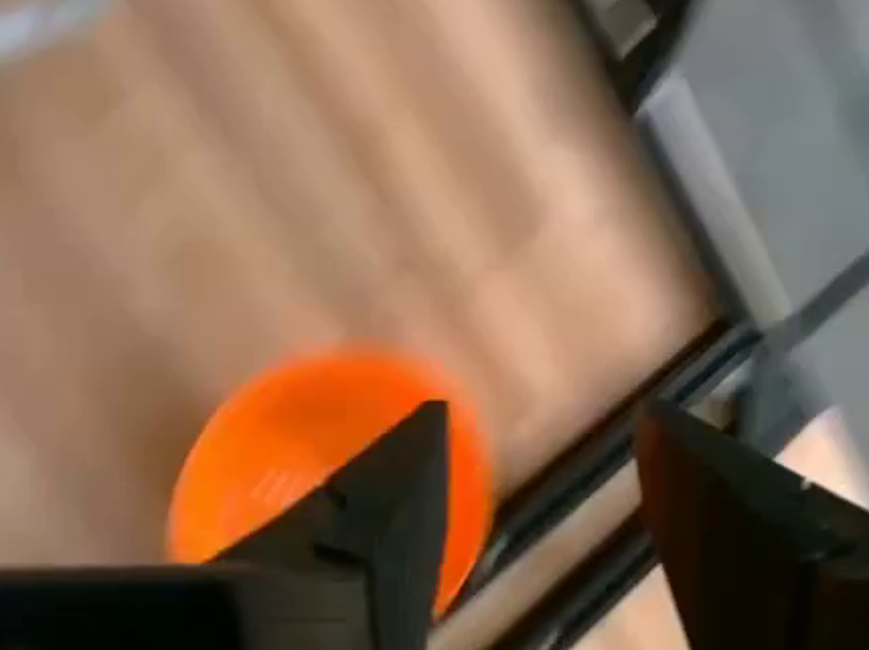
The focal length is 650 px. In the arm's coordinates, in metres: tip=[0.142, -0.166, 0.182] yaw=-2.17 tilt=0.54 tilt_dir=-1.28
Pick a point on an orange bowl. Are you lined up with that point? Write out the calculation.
Orange bowl: pixel (317, 410)
Spot straight below the gripper: (363, 375)
Gap right in the image ≈ -0.020 m
Gap up in the image ≈ -0.015 m
Image right, in the arm's axes = (cos(yaw), sin(yaw)) = (cos(-2.17), sin(-2.17)) = (-0.564, -0.826)
Image up, in the arm's axes = (-sin(yaw), cos(yaw)) = (0.826, -0.564)
Move = gap right * image right + gap up * image up = -0.020 * (-0.564, -0.826) + (-0.015) * (0.826, -0.564) = (-0.001, 0.025) m
New position = tip + move = (0.142, -0.166) + (-0.001, 0.025) = (0.141, -0.141) m
Length of the move = sqrt((-0.001)^2 + 0.025^2) = 0.025 m
Lined up (within 0.02 m)? 0.025 >= 0.02, so no
